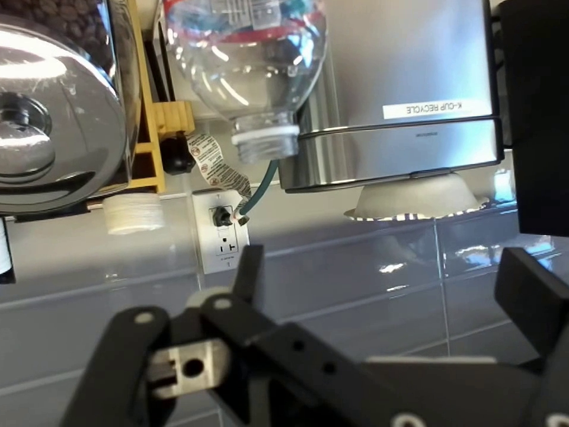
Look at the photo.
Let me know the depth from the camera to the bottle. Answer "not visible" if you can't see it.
~16.4 centimetres
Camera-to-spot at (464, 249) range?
~75.1 centimetres
